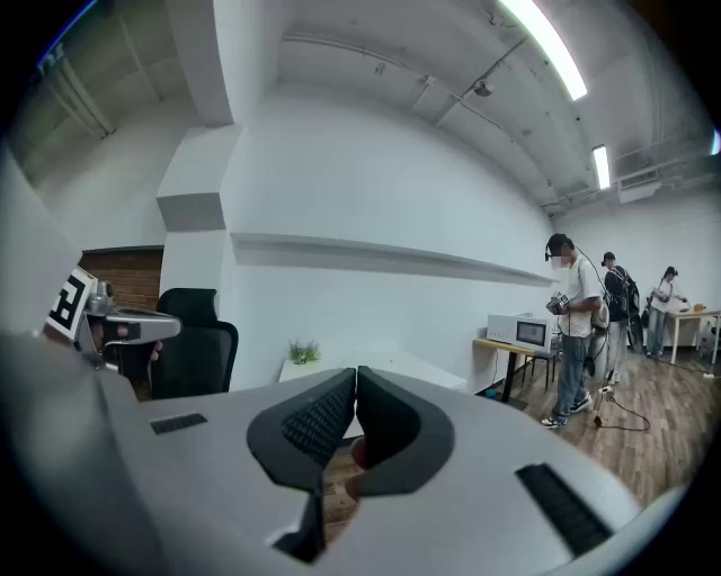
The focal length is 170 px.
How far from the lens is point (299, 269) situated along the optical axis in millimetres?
1030

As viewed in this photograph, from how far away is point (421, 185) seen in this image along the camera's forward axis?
4.020 ft

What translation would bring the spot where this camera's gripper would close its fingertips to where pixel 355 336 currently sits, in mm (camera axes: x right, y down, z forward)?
(-35, 294, 1005)

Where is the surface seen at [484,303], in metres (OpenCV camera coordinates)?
(1.329, 0.193, 1.595)

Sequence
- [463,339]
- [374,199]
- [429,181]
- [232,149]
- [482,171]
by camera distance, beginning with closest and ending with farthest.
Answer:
[232,149]
[374,199]
[429,181]
[463,339]
[482,171]

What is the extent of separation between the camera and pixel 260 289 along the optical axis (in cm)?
94.5

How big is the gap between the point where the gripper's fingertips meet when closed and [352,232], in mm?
963

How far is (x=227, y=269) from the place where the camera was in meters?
0.78

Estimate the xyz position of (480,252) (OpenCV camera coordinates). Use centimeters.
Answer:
(111.4, -30.8, 139.2)

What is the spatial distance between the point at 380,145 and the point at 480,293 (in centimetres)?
169.5

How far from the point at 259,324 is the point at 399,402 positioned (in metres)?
1.08

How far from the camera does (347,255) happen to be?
1141mm

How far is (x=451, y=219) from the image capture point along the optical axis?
1292mm

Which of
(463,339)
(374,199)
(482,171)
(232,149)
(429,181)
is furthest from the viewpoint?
(482,171)

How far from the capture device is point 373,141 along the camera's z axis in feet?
3.68

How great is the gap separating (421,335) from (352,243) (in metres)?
0.89

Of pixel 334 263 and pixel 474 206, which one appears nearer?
pixel 334 263

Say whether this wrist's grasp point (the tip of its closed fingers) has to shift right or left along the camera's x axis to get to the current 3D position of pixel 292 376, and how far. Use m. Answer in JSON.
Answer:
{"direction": "left", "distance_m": 0.323}

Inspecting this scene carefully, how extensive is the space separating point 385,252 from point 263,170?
99.5 centimetres

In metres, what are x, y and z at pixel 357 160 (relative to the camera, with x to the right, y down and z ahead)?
(-0.028, -0.897, 1.057)

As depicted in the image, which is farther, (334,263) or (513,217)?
(513,217)

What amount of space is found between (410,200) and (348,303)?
2.878ft

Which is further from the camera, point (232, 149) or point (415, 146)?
point (415, 146)

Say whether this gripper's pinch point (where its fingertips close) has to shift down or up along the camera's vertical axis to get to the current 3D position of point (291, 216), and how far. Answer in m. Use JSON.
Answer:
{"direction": "up", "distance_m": 0.443}

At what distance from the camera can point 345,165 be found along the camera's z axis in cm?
102.1

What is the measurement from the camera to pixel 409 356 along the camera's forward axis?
3.414 ft

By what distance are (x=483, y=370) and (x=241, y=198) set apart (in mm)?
2624
